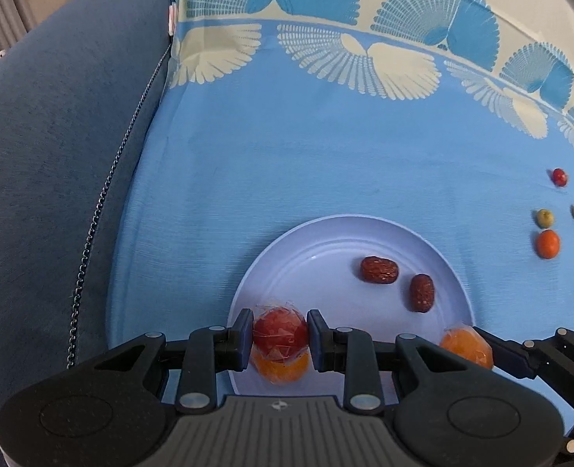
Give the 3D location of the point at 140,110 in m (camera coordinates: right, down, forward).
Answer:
(-0.165, -0.141, 0.278)

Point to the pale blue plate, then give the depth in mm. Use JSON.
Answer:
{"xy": [329, 235], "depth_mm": 237}

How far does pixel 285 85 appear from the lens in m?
0.350

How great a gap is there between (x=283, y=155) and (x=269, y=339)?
0.695 ft

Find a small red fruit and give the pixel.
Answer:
(560, 177)

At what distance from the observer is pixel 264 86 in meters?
0.348

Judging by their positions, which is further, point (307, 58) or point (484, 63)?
point (484, 63)

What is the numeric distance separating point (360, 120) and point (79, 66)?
1.022 feet

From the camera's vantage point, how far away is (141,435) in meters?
0.042

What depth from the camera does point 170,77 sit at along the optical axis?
0.345 metres

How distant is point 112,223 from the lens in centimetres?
22.3

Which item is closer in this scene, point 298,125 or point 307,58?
point 298,125

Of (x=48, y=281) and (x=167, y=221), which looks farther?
(x=167, y=221)

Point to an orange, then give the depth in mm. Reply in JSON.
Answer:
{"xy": [281, 369], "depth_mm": 172}

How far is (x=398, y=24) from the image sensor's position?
0.374 m

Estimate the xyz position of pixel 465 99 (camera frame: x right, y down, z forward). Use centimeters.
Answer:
(29.7, -22.5, 37.8)

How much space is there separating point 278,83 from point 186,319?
311 millimetres

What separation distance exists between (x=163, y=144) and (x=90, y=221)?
0.407ft

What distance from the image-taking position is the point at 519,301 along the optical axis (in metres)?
0.236

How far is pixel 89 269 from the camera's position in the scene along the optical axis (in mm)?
189
